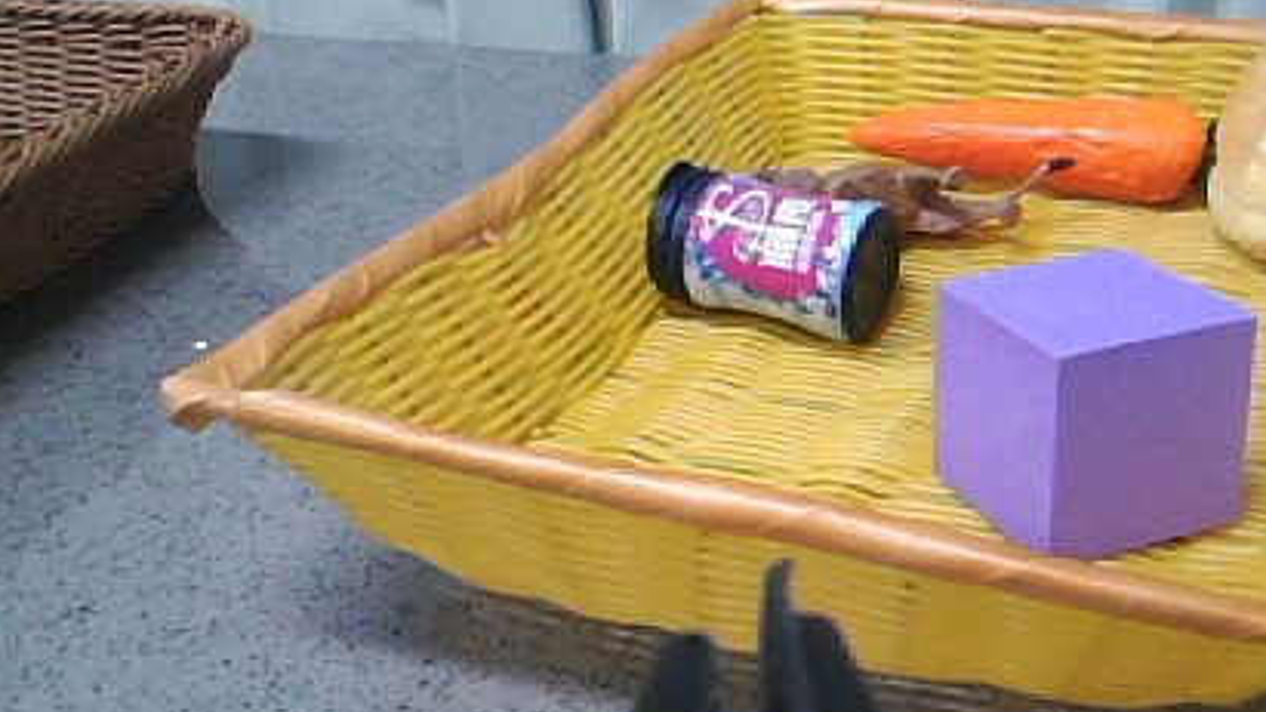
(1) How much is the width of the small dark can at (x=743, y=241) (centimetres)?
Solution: Approximately 4.3 centimetres.
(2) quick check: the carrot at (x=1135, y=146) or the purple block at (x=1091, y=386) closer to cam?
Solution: The closer one is the purple block.
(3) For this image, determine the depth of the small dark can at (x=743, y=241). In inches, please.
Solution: 20.0 inches from the camera.
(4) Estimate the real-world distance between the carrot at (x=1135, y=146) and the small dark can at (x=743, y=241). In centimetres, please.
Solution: The distance is about 17.9 centimetres.
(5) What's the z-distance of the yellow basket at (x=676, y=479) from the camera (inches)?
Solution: About 12.7 inches from the camera.
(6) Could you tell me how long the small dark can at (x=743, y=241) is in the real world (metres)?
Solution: About 0.086 metres, I think.
